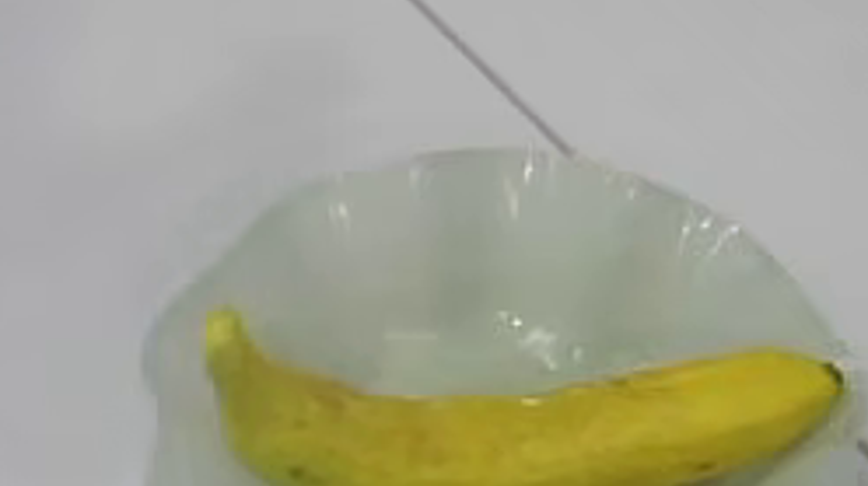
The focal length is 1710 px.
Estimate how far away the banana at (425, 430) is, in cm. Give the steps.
Actual size ≈ 16.1 cm
Edges: (222, 416), (777, 455)
Size in the image = √((777 − 222)² + (455 − 416)²) = 556 px
Depth = focal length × actual size / size in the image = 1710 × 16.1 / 556 = 49.5 cm
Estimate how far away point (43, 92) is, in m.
0.644
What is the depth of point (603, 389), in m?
0.509
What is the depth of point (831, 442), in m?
0.505
